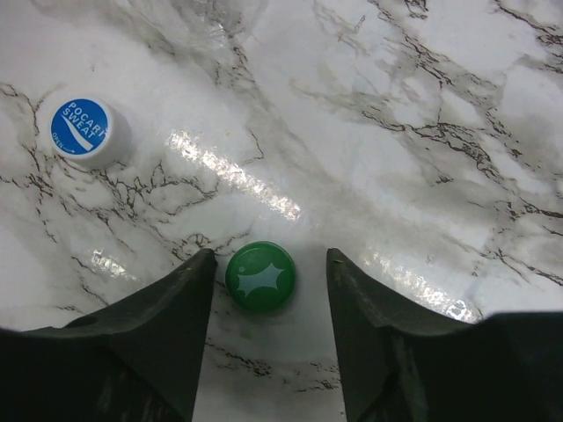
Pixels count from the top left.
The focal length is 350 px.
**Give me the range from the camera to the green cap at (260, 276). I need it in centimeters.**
13.9 cm or so.

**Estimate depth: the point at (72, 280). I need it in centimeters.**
Depth: 15.4 cm.

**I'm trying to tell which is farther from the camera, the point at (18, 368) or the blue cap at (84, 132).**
The blue cap at (84, 132), I'd say.

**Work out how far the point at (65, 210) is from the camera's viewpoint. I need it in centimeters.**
15.7 cm from the camera.

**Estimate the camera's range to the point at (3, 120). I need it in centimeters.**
16.2 cm from the camera.

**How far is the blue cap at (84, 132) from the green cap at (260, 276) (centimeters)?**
About 9.6 cm.

